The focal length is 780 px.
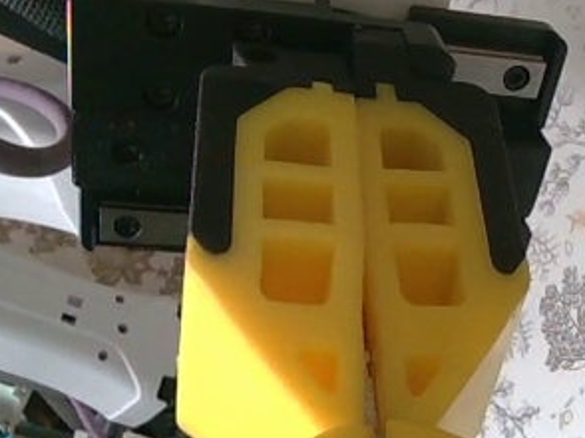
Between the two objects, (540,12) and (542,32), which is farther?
(540,12)

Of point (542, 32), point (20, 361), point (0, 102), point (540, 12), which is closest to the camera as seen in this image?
point (542, 32)

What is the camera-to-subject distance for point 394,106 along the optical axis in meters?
0.130

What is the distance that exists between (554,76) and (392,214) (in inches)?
2.70

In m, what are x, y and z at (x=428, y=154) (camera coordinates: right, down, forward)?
(0.023, -0.011, 0.128)

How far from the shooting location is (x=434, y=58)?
0.139 metres

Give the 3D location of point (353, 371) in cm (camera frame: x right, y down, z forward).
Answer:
(0.8, 1.9, 10.0)

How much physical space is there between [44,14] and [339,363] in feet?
0.516

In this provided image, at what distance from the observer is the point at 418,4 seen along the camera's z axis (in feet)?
0.537

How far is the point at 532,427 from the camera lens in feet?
1.214

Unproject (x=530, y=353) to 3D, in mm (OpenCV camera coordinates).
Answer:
(121, 68, 390)

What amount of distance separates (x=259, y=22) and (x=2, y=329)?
0.317 metres

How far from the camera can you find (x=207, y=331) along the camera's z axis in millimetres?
107

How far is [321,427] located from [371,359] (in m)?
0.012

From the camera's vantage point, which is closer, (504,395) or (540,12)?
(504,395)

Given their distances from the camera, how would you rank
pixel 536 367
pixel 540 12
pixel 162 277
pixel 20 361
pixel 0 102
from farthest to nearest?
pixel 162 277, pixel 540 12, pixel 20 361, pixel 536 367, pixel 0 102

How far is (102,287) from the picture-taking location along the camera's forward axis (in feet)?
1.486

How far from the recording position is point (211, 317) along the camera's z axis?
105mm

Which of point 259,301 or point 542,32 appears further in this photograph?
point 542,32

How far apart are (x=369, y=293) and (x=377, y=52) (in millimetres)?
50

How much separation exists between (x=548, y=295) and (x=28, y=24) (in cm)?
27.9

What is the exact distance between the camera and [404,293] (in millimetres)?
115

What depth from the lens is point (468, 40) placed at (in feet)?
0.532
